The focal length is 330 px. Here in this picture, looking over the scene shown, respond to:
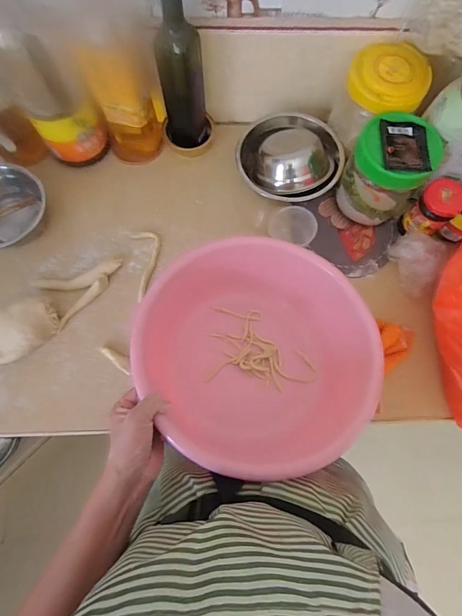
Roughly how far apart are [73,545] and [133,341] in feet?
0.672

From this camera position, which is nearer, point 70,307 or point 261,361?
point 261,361

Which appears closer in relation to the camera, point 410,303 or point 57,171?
point 410,303

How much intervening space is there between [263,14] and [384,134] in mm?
254

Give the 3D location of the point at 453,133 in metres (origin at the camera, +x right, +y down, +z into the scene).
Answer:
(0.332, -0.260, 0.488)

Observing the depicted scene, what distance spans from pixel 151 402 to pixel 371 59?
59.3 centimetres

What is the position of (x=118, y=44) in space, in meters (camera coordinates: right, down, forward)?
(-0.164, -0.384, 0.488)

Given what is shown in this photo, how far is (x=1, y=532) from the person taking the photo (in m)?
1.125

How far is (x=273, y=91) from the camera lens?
0.637m

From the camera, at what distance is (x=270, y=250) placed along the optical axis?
0.483 m

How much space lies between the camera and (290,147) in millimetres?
565

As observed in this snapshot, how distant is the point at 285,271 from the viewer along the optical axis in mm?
492

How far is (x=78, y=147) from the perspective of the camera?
0.603 meters

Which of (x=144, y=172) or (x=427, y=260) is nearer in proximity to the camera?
(x=427, y=260)

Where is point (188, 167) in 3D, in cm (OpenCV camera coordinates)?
(-8.5, -28.1, 66.4)

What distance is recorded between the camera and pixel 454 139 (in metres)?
0.493

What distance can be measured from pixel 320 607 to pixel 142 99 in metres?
0.662

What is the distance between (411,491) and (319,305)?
1031 mm

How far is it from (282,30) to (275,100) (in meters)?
0.144

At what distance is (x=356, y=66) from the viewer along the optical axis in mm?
514

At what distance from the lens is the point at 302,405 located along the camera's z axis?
47.6 cm
